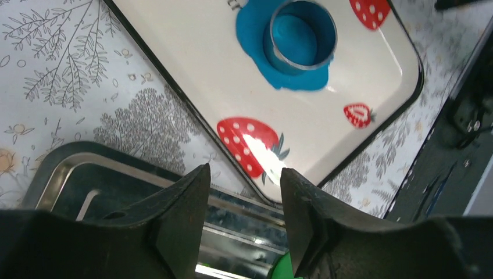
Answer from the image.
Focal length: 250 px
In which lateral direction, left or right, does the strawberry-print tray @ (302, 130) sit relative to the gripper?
Right
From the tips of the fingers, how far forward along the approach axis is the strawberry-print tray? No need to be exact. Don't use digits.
One hundred eleven millimetres
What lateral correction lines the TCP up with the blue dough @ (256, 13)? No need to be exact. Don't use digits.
Right eleven millimetres
